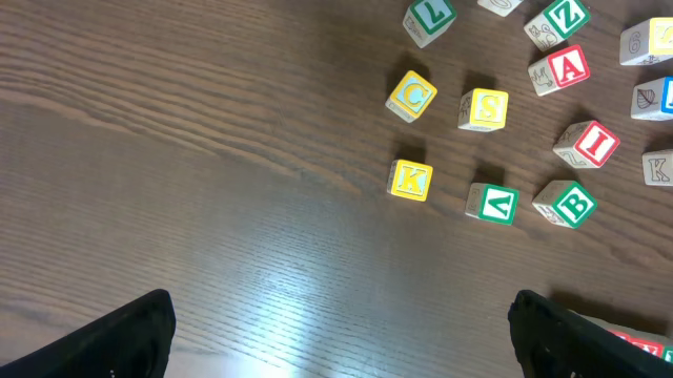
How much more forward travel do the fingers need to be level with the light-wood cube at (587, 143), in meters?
0.202 meters

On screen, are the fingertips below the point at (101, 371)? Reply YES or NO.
NO

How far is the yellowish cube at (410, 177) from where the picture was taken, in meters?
0.285 meters

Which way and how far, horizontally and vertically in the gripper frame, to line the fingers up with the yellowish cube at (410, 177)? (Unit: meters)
right 0.060 meters, then down 0.045 meters

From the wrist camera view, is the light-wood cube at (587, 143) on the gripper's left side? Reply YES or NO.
NO

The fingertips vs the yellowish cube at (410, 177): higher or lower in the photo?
lower

